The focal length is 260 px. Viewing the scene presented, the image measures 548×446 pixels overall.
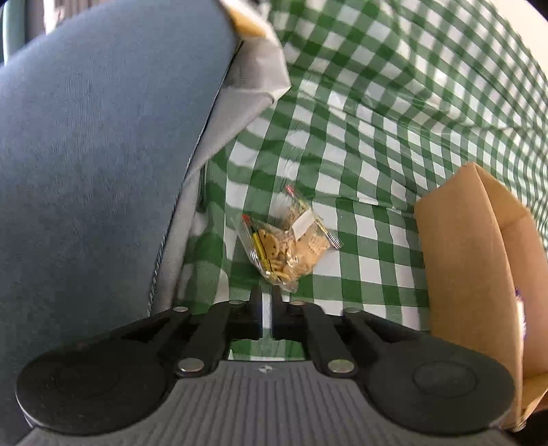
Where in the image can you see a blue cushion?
(85, 154)

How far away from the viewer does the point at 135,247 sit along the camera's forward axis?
0.12m

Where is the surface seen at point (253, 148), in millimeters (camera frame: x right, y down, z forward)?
(-18, -100, 308)

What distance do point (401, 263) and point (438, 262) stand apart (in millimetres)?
56

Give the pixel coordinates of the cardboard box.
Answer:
[462, 258]

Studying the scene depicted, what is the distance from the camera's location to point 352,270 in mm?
272

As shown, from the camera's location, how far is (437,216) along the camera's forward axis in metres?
0.30

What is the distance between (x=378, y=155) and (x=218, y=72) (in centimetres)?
28.8

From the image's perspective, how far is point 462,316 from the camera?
223 millimetres

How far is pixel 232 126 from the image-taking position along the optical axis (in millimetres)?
272

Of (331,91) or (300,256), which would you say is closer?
(300,256)

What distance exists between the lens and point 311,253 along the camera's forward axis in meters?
0.23

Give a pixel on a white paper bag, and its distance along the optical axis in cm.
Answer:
(259,75), 29.7 cm

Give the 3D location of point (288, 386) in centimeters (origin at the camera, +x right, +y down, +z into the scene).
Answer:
(0.5, 3.9, 5.4)

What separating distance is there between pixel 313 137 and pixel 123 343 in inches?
13.27

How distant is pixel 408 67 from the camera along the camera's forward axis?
340mm

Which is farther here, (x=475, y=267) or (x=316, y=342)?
(x=475, y=267)

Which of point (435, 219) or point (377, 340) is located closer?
point (377, 340)

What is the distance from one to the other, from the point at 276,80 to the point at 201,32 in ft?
0.45

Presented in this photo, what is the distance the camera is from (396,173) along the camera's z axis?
377 mm
